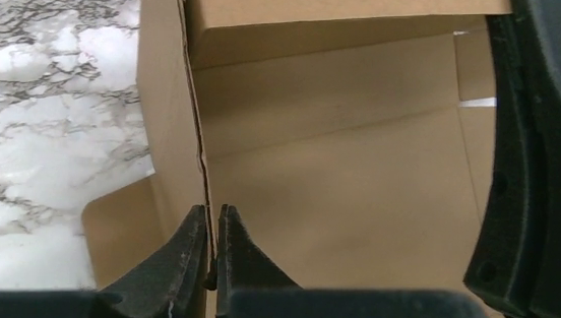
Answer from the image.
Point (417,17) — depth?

About 14.0 cm

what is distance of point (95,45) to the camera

About 26.6 cm

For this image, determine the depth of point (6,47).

About 24.1 cm

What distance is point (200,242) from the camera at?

About 10.9 cm

